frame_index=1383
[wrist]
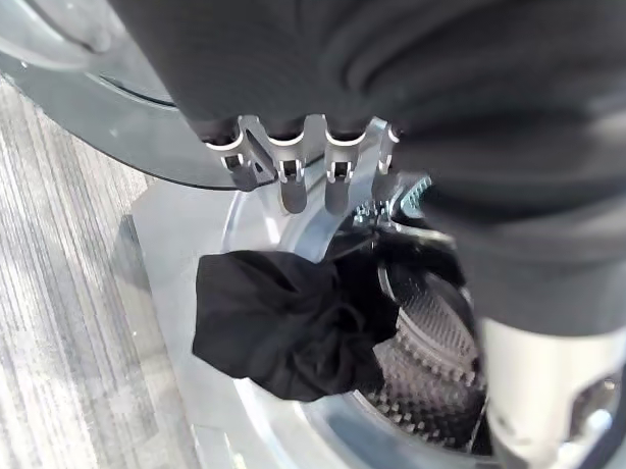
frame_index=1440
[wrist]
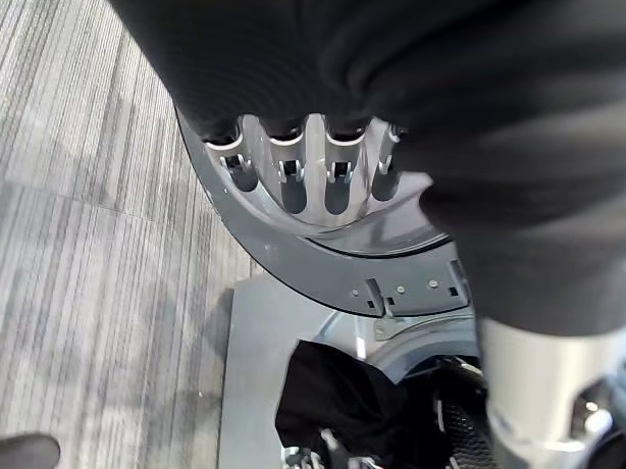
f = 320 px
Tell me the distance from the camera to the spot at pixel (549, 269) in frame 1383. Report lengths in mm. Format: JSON {"estimate_mm": 61}
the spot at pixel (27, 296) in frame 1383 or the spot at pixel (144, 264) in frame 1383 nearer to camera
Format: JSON {"estimate": "spot at pixel (27, 296) in frame 1383"}
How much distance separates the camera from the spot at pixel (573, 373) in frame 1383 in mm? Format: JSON {"estimate_mm": 68}
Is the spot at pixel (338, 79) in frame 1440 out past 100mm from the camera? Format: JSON {"estimate": false}
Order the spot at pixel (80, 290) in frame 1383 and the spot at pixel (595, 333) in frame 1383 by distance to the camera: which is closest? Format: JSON {"estimate": "spot at pixel (595, 333) in frame 1383"}
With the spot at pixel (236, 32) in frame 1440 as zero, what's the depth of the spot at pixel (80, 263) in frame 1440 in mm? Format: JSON {"estimate_mm": 471}
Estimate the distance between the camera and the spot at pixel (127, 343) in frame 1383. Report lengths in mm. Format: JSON {"estimate_mm": 526}
